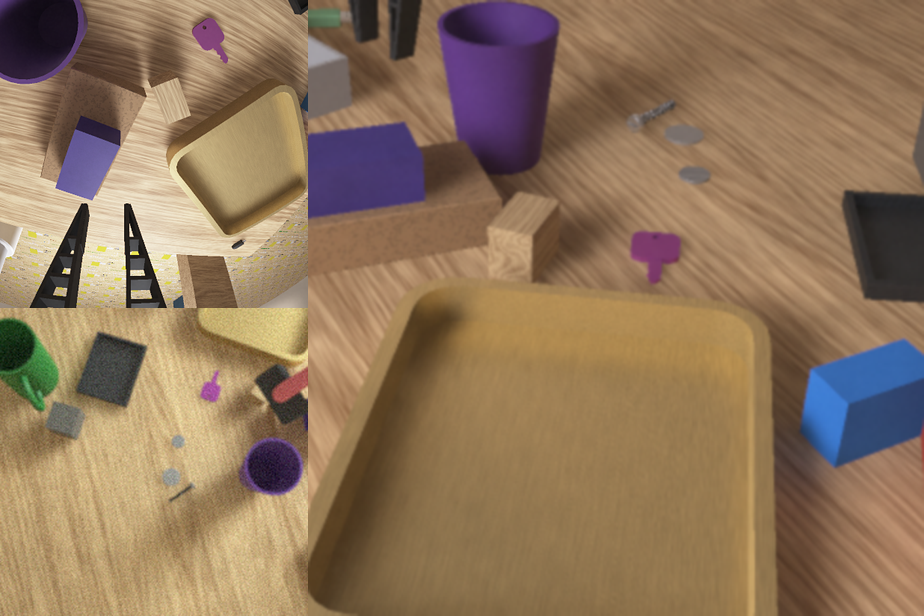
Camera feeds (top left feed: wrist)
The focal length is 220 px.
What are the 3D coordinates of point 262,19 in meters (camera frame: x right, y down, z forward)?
(0.117, -0.136, 0.177)

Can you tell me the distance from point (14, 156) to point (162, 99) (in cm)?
18.9

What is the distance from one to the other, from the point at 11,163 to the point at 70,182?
4.37 inches

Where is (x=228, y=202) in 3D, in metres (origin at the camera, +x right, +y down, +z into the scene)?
(0.115, 0.073, 0.313)

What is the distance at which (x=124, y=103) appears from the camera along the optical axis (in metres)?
0.183

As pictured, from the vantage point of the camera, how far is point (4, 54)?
0.110 m

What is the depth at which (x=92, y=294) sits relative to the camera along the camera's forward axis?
2237 mm

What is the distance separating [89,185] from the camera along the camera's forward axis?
19.4 centimetres

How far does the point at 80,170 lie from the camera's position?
0.183 metres

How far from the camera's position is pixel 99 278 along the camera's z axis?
1.959 m

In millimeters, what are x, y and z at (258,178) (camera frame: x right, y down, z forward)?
(153, 34, 292)

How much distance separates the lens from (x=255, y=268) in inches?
90.03

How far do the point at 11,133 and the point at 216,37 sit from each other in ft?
0.797

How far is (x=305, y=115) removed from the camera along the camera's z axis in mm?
246

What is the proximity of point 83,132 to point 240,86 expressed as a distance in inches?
6.63

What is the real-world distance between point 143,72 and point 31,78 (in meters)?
0.114

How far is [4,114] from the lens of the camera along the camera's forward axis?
7.76 inches
